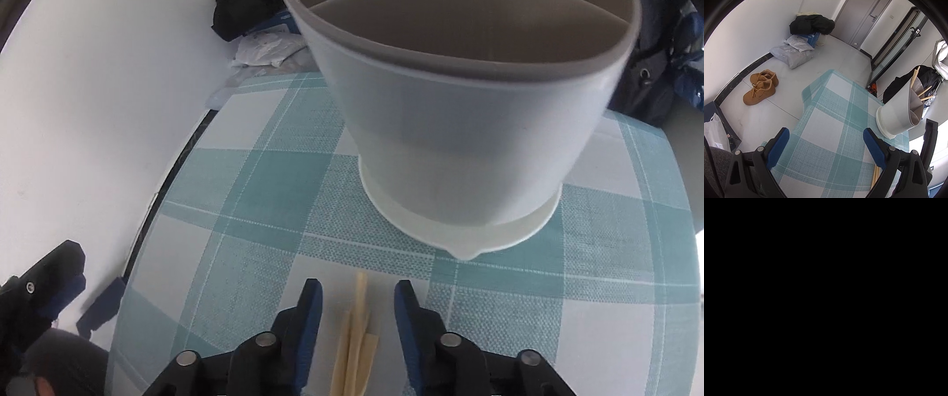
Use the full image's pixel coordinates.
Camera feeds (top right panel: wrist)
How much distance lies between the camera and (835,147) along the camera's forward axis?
168 millimetres

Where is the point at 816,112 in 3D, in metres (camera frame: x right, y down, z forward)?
(-0.020, 0.017, 0.191)

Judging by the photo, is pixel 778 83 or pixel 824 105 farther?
pixel 778 83

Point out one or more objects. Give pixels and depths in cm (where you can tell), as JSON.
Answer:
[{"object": "box", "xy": [812, 40], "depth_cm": 92.5}, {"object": "loose chopsticks", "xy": [876, 175], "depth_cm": 15.3}, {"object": "black backpack", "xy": [923, 79]}, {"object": "holder", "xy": [897, 109], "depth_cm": 18.0}]

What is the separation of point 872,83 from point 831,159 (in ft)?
3.487

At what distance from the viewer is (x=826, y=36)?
1226mm

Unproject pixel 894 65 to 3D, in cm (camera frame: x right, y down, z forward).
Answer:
(81.2, -46.1, 82.6)

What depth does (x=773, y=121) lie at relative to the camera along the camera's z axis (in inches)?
20.94

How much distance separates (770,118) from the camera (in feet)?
1.734

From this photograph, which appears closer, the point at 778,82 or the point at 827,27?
the point at 778,82

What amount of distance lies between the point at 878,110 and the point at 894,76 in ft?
2.708

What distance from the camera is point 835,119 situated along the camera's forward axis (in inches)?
8.00

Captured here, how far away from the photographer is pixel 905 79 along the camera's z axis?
45.8 centimetres

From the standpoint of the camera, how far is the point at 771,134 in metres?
0.482

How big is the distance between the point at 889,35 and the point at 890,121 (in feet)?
7.543

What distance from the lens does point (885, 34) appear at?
1380 millimetres

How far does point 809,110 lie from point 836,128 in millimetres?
68

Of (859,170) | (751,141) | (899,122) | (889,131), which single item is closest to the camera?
(859,170)
